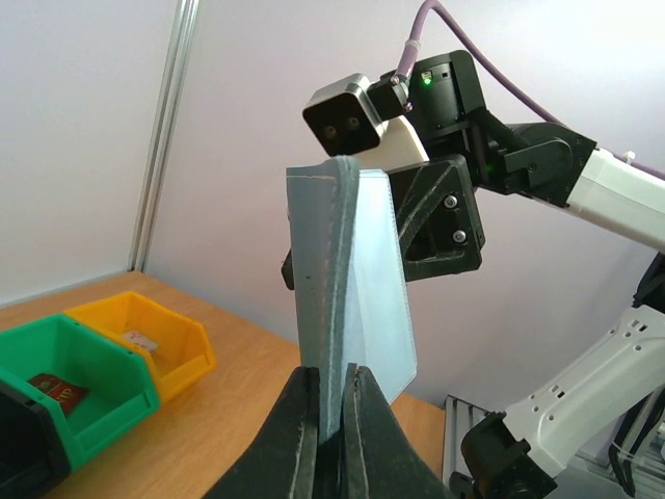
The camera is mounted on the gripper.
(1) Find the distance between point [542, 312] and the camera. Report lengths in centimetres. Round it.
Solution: 69 cm.
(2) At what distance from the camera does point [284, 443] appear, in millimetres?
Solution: 61 mm.
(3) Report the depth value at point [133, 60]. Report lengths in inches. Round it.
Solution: 29 in.
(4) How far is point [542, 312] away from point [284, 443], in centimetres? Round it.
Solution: 74 cm.
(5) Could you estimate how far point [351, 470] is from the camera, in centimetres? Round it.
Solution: 6 cm.
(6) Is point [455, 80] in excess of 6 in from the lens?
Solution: Yep.
